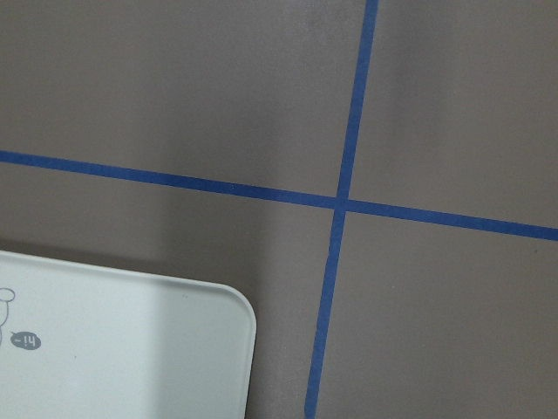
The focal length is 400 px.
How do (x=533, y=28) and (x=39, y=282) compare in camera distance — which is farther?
(x=39, y=282)

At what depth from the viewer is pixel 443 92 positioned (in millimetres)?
328

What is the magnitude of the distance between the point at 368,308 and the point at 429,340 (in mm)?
58

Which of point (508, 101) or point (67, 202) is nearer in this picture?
point (508, 101)

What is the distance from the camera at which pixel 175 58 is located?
13.36 inches

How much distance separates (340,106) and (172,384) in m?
0.279

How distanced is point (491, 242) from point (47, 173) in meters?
0.383

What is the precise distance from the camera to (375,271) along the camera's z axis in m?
0.339

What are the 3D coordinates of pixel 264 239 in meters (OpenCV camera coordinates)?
(-0.013, 0.027, 0.343)

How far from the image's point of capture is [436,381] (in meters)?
0.341

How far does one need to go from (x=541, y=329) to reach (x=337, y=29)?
0.989 ft

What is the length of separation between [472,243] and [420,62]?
155 mm

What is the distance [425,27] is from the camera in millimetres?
327

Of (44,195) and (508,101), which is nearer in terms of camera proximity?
(508,101)

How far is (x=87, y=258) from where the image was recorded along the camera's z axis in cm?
35.2

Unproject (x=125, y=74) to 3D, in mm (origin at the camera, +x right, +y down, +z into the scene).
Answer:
(-131, -114, 342)

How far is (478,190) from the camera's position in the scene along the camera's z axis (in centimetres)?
33.1

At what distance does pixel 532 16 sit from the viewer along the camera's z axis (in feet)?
1.055

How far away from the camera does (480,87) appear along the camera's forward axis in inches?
12.85

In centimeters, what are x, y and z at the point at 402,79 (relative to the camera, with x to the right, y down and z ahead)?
(10.1, -10.5, 33.0)

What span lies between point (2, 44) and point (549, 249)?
0.496m
